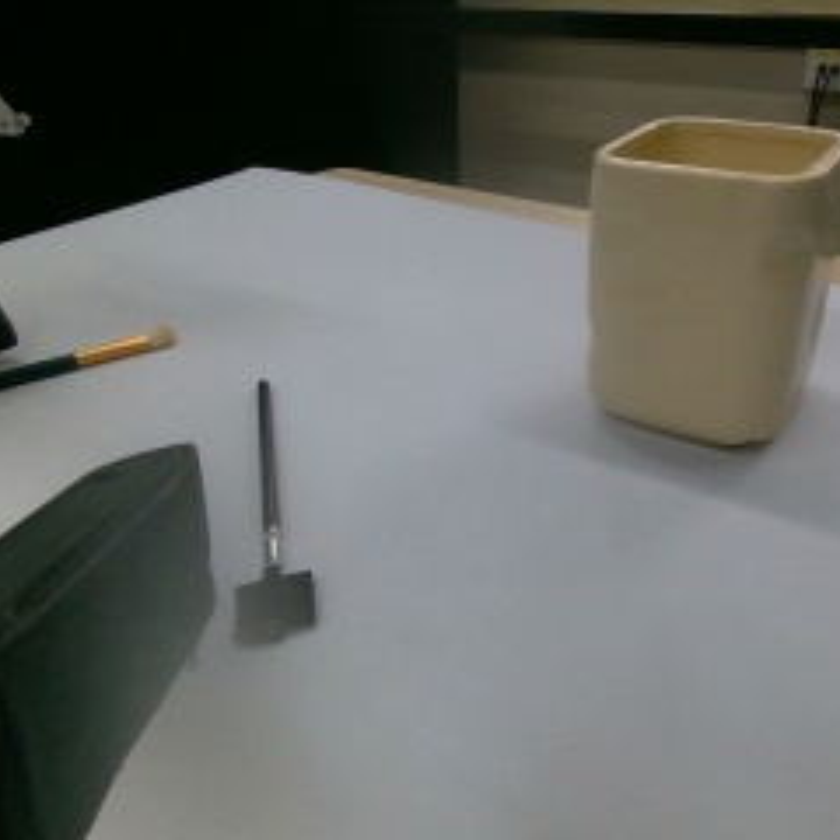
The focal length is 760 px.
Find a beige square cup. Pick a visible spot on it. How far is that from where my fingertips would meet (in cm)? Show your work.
Where the fingertips would meet: at (565, 476), depth: about 11.2 cm
Beige square cup: at (715, 190), depth: about 24.8 cm
Ahead = object depth - fingertip depth = 24.8 - 11.2 = 13.6 cm
Right of the fingertips: about 6.0 cm
Down from the fingertips: about -8.3 cm
Total distance = sqrt(ahead^2 + right^2 + down^2) = sqrt(13.6^2 + 6.0^2 + (-8.3)^2) = 17.0 cm
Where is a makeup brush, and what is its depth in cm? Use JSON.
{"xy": [159, 341], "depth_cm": 40.3}
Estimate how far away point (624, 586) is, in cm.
24.4
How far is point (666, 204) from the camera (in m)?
0.259
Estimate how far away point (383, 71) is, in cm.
130.9
